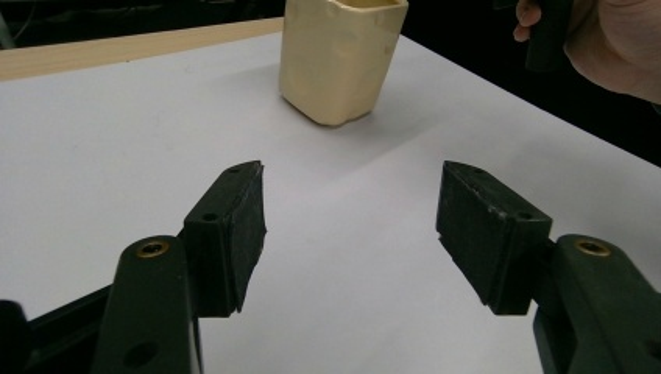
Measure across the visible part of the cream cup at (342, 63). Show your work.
Physical size ≈ 9.8 cm
Edge pixels: (281, 63), (390, 63)
Apparent size = 390 - 281 = 109 px
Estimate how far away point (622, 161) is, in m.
0.381
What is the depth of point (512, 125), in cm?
39.2
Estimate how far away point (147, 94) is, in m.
0.306
